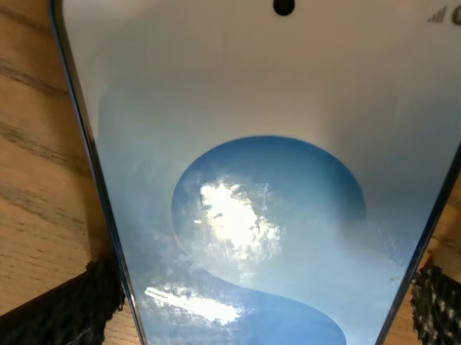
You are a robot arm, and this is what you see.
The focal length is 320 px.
> I want to know the distance between the gripper fingertips and the phone. (Unit: meters) Roughly is fine. Leave out the unit.
0.06
